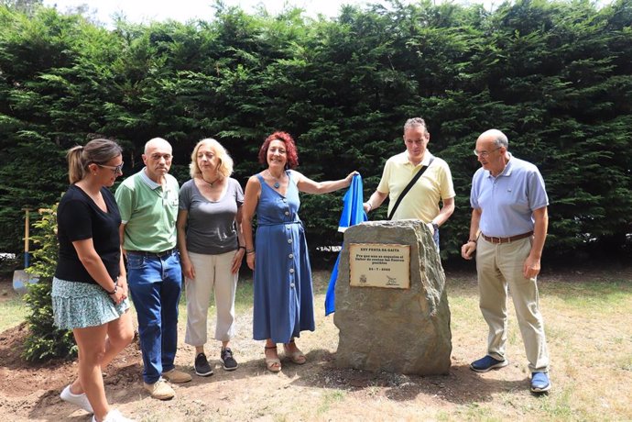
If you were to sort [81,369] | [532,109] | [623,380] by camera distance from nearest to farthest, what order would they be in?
1. [81,369]
2. [623,380]
3. [532,109]

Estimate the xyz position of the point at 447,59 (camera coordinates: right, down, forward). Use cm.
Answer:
(219, -252, 700)

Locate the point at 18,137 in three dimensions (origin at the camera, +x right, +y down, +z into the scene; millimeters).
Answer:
(-4891, -1213, 6922)

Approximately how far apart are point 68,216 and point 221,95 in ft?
16.8

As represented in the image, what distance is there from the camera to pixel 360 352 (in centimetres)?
357

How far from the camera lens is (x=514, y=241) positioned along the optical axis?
3.31 m

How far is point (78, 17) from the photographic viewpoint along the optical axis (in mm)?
7781

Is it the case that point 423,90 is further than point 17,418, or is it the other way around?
point 423,90

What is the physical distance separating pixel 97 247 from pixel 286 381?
6.10 ft

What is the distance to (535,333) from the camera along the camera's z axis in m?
3.28

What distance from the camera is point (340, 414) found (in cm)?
294

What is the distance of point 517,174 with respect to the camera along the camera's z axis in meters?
3.24

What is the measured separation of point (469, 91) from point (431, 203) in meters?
4.25

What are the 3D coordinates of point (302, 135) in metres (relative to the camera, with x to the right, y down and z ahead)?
(-0.22, -1.24, 6.90)

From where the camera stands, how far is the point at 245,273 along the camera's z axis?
25.1ft

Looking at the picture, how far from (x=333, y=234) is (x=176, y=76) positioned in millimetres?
3884

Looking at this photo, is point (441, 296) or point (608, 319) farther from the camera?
point (608, 319)

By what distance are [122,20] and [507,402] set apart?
8319 millimetres

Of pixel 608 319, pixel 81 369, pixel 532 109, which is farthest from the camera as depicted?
pixel 532 109

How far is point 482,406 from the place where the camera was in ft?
9.97

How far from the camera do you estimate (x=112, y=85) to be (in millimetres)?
7129

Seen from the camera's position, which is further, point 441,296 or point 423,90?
point 423,90

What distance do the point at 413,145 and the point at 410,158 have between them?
128 millimetres
